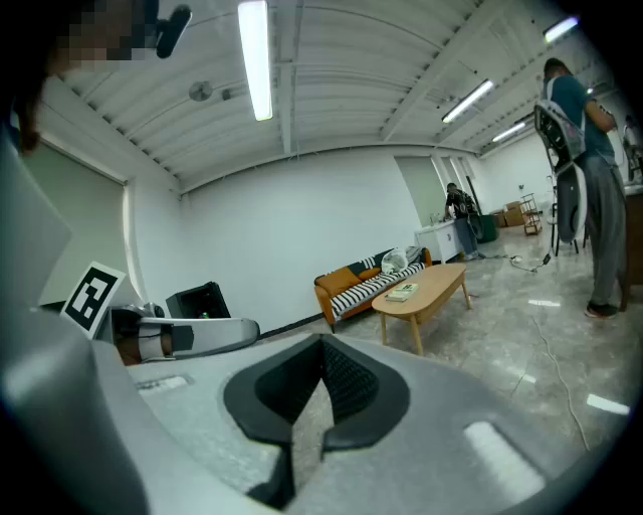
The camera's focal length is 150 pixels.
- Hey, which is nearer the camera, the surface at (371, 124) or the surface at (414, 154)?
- the surface at (371, 124)
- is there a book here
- yes
